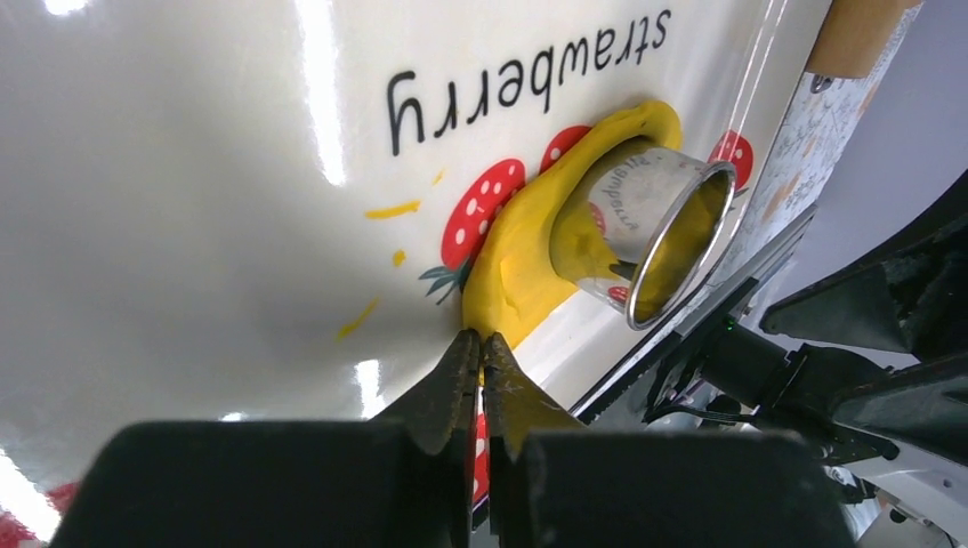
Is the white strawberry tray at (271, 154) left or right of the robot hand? Left
